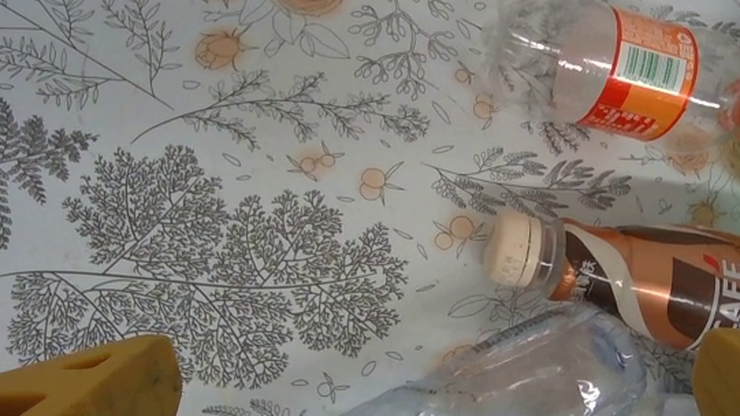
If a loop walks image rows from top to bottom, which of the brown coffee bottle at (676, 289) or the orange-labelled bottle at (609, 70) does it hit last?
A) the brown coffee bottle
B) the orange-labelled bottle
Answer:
A
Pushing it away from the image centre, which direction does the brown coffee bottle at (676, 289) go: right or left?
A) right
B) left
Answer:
A
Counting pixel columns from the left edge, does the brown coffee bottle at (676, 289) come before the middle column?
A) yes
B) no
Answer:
B
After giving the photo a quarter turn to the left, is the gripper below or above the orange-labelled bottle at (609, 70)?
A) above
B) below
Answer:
B
